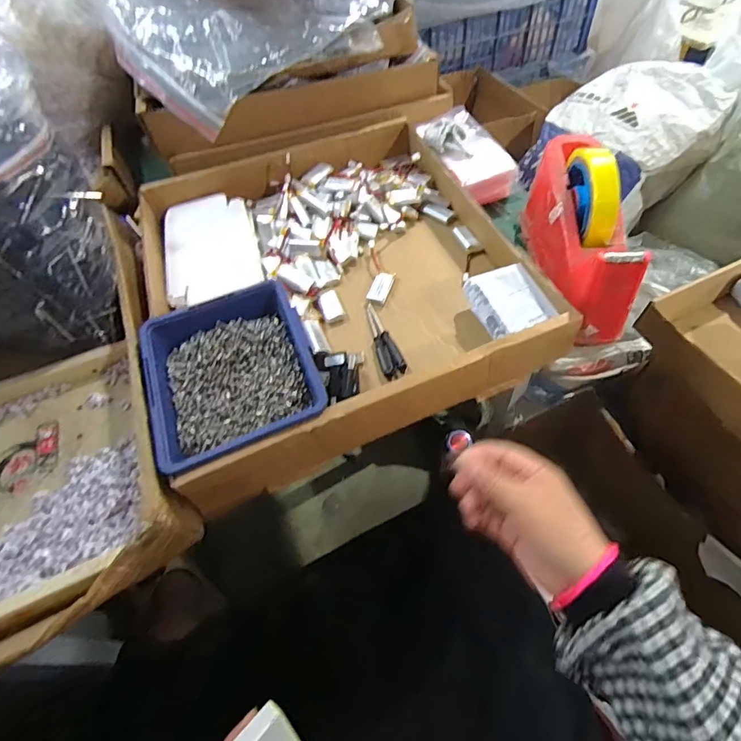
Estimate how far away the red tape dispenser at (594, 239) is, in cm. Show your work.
Opposite edges: (548, 142), (619, 338)
True size ~ 20.3 cm
Apparent size = sqrt((619 - 548)**2 + (338 - 142)**2) = 208 px
Focal length ~ 450 px
Distance = focal length * true size / apparent size = 450 * 20.3 / 208 = 43.9 cm
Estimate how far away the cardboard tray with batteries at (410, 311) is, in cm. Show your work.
Opposite edges: (170, 483), (571, 305)
True size ~ 46.0 cm
Apparent size = sqrt((571 - 170)**2 + (483 - 305)**2) = 439 px
Distance = focal length * true size / apparent size = 450 * 46.0 / 439 = 47.2 cm
